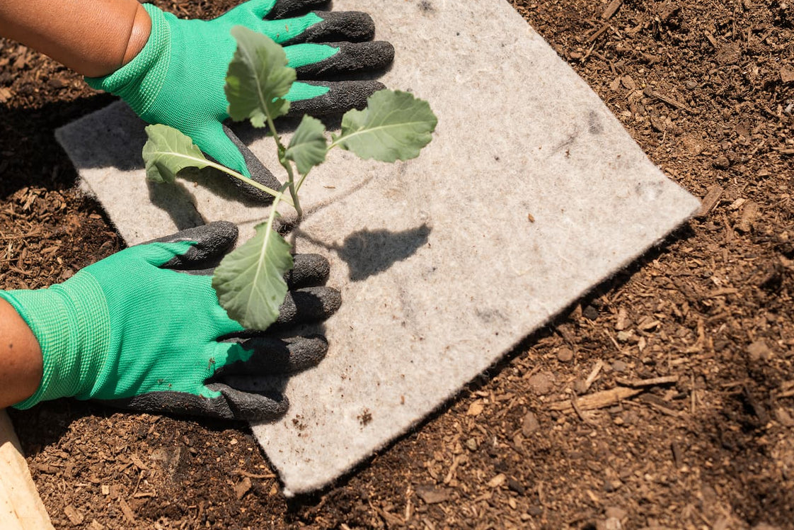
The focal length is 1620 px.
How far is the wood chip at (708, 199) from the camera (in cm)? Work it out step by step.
Edges: (719, 185), (701, 217)
Physical size ≈ 2.6 cm
Apparent size = √((719 - 701)² + (217 - 185)²) = 37 px
Depth = focal length × physical size / apparent size = 1620 × 2.6 / 37 = 113.8 cm
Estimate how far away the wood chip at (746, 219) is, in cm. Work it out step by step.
Edges: (753, 202), (741, 232)
Physical size ≈ 2.3 cm
Apparent size = √((753 - 741)² + (232 - 202)²) = 32 px
Depth = focal length × physical size / apparent size = 1620 × 2.3 / 32 = 116.4 cm
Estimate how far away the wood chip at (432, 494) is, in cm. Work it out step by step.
Edges: (416, 494), (449, 494)
Physical size ≈ 2.3 cm
Apparent size = 449 - 416 = 33 px
Depth = focal length × physical size / apparent size = 1620 × 2.3 / 33 = 112.9 cm
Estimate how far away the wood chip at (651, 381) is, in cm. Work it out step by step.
Edges: (617, 382), (678, 379)
Physical size ≈ 4.3 cm
Apparent size = √((678 - 617)² + (382 - 379)²) = 61 px
Depth = focal length × physical size / apparent size = 1620 × 4.3 / 61 = 114.2 cm
